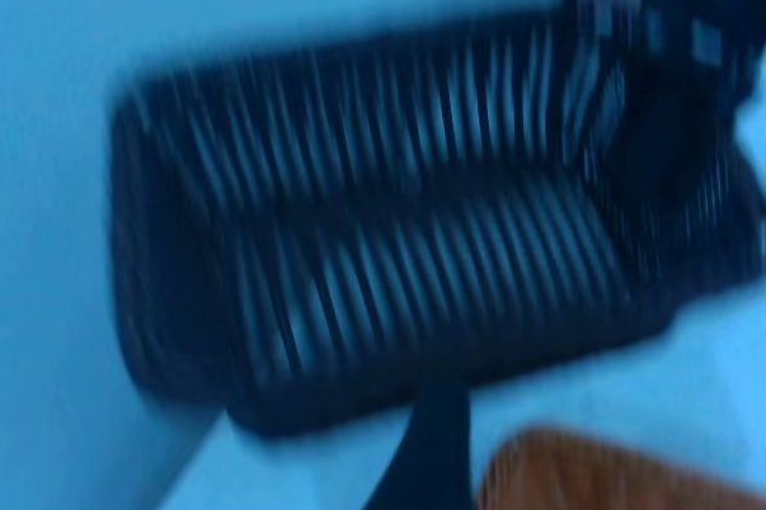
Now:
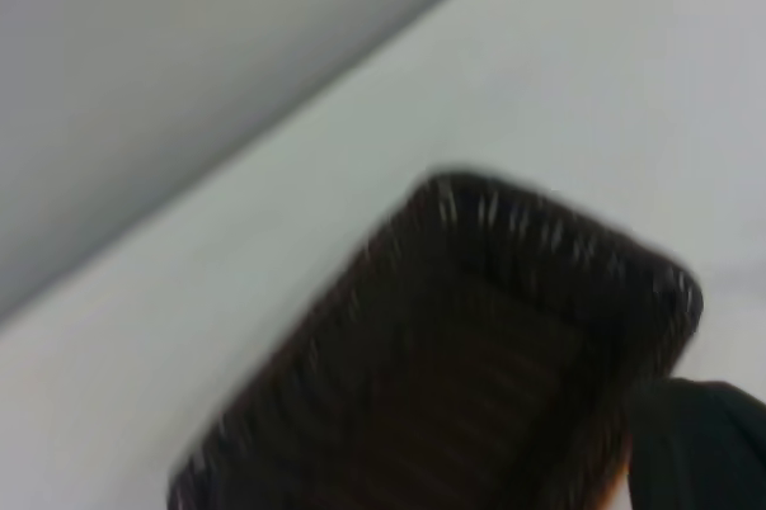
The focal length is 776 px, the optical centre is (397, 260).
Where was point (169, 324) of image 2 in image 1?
out of view
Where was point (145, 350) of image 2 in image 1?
out of view
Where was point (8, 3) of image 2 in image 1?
out of view
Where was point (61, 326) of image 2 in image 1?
out of view
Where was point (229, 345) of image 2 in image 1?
out of view
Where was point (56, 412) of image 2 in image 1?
out of view
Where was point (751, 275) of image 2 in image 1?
out of view
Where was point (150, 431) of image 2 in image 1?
out of view
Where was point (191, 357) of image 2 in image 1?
out of view
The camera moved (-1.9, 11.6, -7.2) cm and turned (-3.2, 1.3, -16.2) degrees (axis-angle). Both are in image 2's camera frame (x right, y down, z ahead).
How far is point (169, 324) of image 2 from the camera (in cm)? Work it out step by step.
In image 1: out of view, so can't triangulate
Depth: about 64.9 cm
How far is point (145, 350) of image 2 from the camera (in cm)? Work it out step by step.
In image 1: out of view, so can't triangulate
Depth: about 63.6 cm
